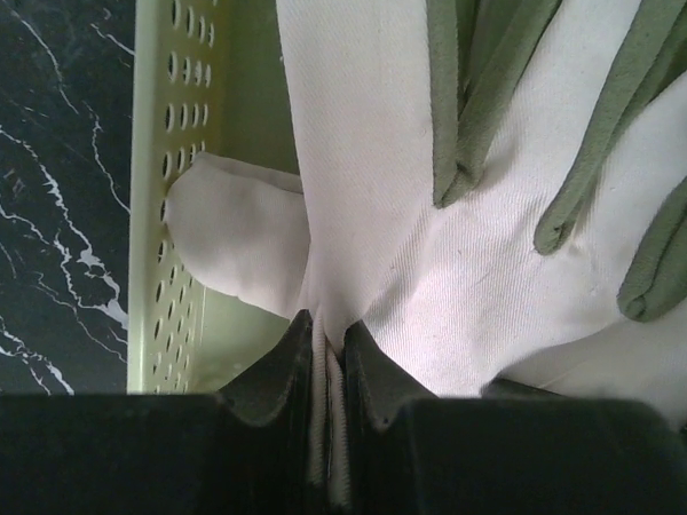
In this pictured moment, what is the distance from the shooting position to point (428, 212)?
133 millimetres

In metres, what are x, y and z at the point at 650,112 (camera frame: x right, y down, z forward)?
(0.086, -0.040, 0.126)

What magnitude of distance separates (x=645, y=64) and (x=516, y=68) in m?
0.035

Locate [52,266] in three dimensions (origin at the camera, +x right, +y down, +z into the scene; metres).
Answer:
(-0.146, 0.004, 0.220)

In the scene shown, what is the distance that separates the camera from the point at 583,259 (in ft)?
0.467

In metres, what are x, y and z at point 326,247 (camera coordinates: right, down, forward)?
(-0.005, -0.003, 0.129)

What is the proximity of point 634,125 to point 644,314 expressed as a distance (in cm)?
6.0

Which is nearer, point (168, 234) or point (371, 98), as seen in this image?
point (371, 98)

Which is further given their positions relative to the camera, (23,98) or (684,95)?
(23,98)

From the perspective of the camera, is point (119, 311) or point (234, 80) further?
point (119, 311)

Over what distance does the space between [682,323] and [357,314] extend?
10.1 centimetres

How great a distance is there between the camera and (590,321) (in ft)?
0.501

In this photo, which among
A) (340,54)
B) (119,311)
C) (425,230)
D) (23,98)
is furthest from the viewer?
(119,311)

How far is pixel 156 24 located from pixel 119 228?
0.410 feet

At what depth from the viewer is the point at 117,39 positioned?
0.628ft

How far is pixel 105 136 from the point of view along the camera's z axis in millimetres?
203

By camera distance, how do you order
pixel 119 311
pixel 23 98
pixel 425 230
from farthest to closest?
pixel 119 311
pixel 23 98
pixel 425 230

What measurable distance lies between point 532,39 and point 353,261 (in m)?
0.078

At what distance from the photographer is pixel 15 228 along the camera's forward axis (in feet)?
0.695

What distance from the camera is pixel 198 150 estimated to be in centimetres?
17.2

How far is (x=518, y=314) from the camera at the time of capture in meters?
0.148

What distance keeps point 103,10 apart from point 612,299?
22.8 centimetres

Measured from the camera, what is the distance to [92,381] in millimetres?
242
